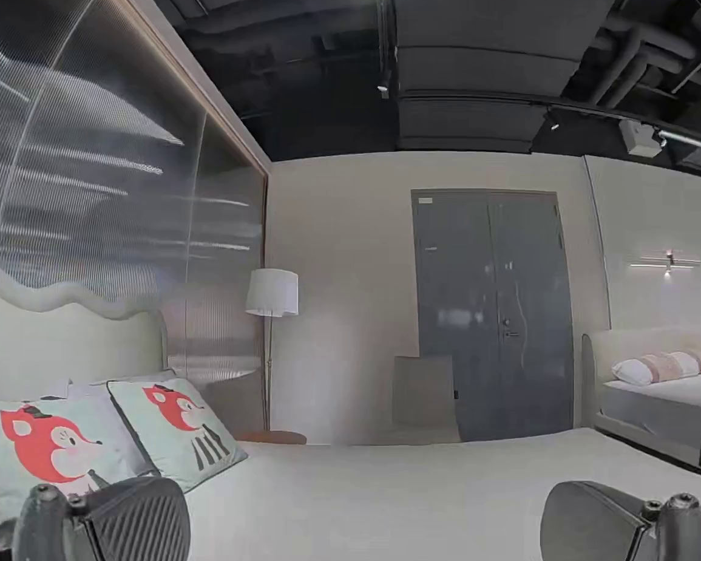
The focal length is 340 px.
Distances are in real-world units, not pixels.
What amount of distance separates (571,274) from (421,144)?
1.893 m

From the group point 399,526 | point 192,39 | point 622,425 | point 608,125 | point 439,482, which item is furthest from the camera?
point 608,125

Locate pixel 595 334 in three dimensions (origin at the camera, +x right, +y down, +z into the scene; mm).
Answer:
(2211, 437, 2573)

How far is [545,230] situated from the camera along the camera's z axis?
2.937 meters

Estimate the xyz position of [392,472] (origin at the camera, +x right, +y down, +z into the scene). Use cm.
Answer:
(13.3, 61.4, 98.9)

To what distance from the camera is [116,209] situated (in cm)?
134.0

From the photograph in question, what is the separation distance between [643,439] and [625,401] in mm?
380

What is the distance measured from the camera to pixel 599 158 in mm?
2964

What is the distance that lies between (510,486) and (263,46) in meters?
3.759

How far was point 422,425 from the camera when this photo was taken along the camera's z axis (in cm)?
187.2

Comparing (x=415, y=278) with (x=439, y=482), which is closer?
(x=439, y=482)

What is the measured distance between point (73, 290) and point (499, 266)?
10.020ft

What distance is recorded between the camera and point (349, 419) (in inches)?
110.16

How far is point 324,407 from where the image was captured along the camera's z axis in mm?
2836

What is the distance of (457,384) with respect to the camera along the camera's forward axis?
2.795 meters

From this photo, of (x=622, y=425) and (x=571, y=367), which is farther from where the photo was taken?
(x=571, y=367)

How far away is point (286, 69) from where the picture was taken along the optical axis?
10.697ft

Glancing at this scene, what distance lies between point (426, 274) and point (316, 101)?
2281 mm

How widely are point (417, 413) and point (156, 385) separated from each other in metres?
1.453

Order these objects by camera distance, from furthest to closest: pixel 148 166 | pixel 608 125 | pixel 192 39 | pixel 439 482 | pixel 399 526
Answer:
pixel 608 125 > pixel 192 39 > pixel 148 166 > pixel 439 482 > pixel 399 526

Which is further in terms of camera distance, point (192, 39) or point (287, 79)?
point (287, 79)

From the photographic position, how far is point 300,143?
345.9 centimetres

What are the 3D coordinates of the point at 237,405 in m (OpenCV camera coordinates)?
(-0.843, 0.893, 2.330)
